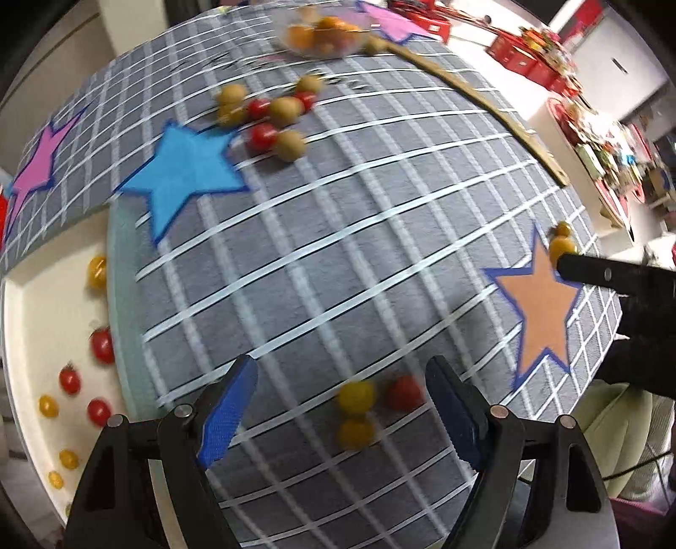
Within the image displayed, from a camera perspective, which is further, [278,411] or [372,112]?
[372,112]

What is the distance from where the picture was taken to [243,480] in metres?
0.130

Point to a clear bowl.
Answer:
(323, 33)

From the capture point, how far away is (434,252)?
0.181 m

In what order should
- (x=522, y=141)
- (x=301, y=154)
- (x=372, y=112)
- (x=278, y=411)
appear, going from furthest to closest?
(x=522, y=141) > (x=372, y=112) > (x=301, y=154) > (x=278, y=411)

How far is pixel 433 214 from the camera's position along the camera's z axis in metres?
0.188

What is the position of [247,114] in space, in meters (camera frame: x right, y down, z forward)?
(-0.078, -0.146, 0.174)

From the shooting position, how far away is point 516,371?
17.2cm

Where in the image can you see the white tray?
[30,320]

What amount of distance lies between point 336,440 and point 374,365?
55mm

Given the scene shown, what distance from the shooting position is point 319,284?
0.165 metres

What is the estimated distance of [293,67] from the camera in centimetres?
20.6

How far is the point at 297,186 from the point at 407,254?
0.093 metres

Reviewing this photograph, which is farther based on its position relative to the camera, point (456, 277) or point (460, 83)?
point (460, 83)

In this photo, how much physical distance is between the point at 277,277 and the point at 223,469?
13.7 cm

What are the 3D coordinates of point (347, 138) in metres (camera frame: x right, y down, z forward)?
(0.006, -0.124, 0.191)

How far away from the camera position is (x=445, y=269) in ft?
0.590

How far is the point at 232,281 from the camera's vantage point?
15.7 cm

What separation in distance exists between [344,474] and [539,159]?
15.66 inches

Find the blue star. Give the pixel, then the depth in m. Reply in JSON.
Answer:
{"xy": [185, 173], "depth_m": 0.166}
